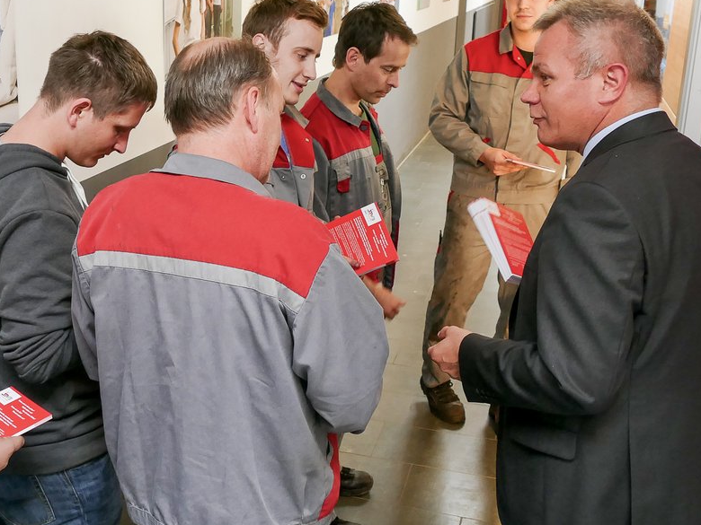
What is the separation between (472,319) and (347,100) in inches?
112

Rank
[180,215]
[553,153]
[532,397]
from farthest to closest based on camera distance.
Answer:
[553,153] → [532,397] → [180,215]

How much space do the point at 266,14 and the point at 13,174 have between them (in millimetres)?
1191

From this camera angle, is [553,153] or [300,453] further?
[553,153]

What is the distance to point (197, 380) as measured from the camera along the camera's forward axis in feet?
5.31

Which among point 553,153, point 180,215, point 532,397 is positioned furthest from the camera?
point 553,153

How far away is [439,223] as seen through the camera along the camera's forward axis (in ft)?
25.4

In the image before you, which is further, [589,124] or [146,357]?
[589,124]

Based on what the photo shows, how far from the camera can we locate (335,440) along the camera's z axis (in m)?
2.00

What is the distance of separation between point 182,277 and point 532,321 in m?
0.82

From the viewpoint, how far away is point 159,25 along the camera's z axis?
364cm

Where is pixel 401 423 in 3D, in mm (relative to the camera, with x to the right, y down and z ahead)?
(245, 806, 4286)

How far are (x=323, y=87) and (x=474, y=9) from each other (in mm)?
13761

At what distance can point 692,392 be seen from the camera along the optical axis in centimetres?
187

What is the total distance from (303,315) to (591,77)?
0.87m

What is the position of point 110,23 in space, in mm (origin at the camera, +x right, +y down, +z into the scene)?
(-929, -931, 3154)

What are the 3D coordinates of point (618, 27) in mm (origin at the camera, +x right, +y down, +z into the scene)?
(572, -509, 1898)

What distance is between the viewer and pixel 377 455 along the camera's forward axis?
397cm

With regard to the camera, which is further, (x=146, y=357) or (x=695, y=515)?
(x=695, y=515)

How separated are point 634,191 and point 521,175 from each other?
2377 mm

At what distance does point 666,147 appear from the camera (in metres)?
1.82

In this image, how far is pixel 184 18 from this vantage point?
387 centimetres

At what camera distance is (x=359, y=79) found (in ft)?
10.1
